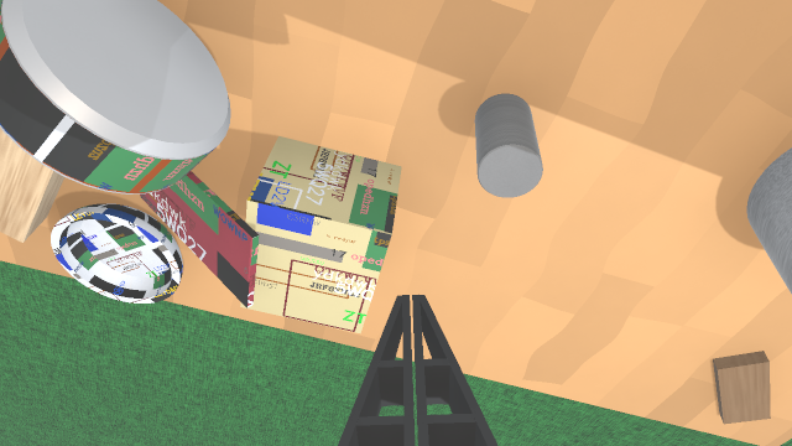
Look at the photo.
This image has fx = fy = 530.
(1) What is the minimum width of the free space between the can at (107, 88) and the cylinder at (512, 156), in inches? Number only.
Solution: 4.2
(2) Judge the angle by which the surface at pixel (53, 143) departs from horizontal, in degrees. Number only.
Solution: 1
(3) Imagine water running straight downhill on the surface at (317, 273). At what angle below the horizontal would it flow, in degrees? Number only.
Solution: 0
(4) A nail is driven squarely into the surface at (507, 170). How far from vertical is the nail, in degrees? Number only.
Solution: 0
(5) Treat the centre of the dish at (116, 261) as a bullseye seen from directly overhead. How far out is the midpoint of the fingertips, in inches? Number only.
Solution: 8.4
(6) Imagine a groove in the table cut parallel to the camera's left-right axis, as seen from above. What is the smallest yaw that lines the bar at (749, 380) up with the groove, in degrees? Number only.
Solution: 66
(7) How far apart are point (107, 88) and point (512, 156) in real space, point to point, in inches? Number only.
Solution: 5.9
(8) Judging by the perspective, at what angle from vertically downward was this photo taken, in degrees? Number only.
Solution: 41
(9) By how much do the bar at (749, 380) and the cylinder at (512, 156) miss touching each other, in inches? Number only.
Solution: 8.7
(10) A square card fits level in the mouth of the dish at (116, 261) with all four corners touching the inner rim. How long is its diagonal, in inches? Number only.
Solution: 2.6
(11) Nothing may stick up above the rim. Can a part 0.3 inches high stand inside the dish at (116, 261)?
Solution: yes
